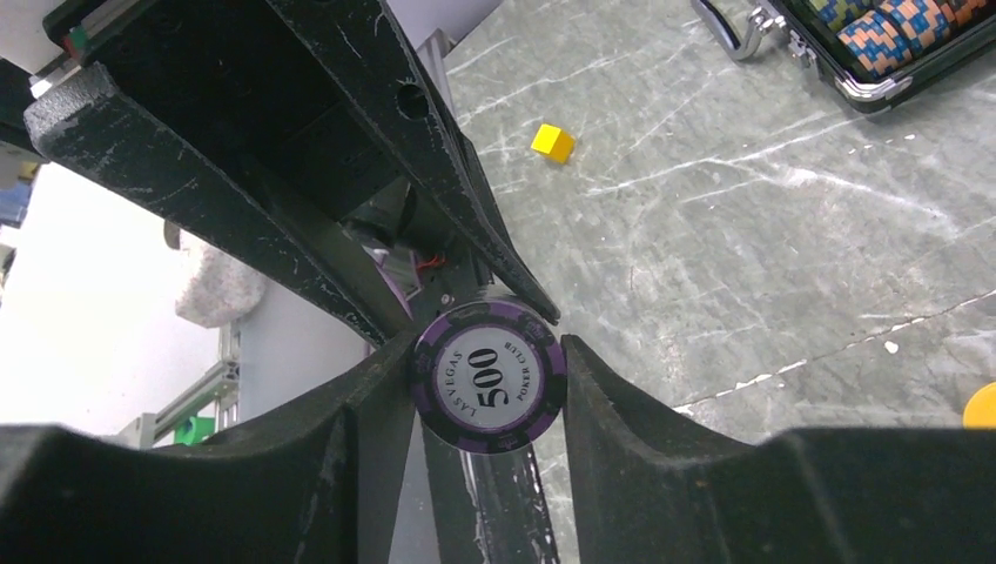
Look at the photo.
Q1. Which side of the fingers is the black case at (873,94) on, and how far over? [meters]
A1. right by 0.216 meters

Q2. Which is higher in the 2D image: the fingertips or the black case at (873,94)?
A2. the black case at (873,94)

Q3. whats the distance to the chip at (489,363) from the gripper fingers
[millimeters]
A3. 20 millimeters

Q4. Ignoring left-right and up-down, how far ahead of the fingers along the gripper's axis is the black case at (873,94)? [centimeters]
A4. 18.7 centimeters

